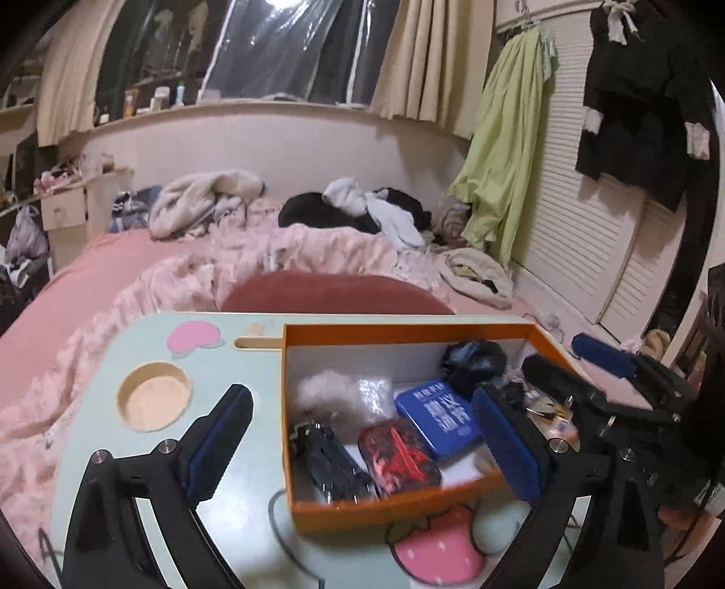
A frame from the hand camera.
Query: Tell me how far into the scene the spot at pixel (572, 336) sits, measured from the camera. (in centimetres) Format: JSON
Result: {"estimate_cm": 76.3}
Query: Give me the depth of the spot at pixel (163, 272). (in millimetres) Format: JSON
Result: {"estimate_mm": 472}
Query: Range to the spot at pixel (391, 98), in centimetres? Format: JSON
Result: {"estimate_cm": 101.4}
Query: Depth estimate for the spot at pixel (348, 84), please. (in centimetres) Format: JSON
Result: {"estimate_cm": 103.1}
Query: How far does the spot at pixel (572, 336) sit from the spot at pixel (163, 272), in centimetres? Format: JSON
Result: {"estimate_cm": 118.5}
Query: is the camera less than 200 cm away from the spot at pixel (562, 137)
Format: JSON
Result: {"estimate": true}
